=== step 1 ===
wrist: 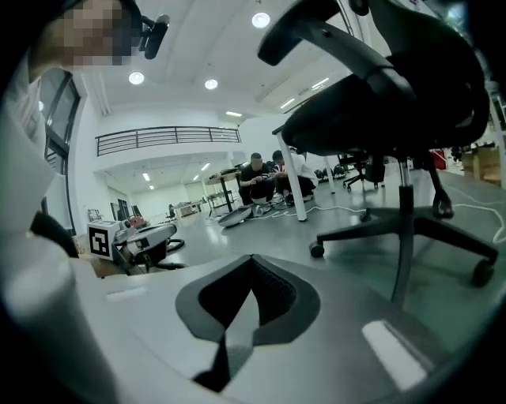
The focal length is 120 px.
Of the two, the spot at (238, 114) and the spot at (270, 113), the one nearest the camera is the spot at (238, 114).
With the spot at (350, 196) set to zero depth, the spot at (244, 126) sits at 3.97 meters.
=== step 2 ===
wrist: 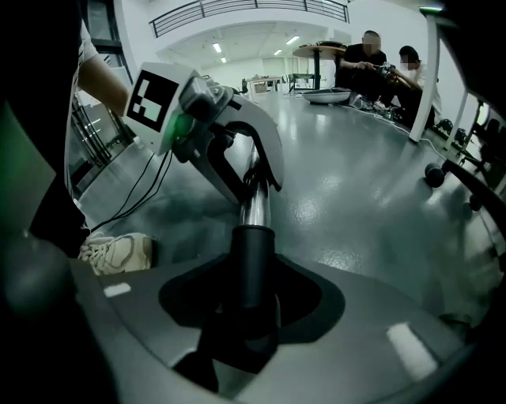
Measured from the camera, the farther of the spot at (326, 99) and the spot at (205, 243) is the spot at (326, 99).
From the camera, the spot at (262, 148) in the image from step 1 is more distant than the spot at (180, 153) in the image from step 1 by 0.79 meters.
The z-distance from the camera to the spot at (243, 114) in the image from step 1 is 5.93 meters.
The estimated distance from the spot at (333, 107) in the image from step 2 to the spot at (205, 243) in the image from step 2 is 1.22 meters.
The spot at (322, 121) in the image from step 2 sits 0.50 meters from the camera.
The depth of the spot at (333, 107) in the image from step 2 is 0.72 meters.
